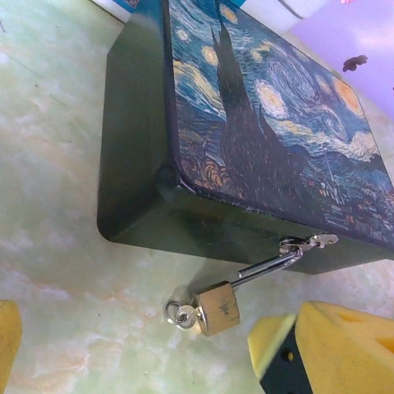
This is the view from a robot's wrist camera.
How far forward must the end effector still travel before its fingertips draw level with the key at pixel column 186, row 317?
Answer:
~81mm
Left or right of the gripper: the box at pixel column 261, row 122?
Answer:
right
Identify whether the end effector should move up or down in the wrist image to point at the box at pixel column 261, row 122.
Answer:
up
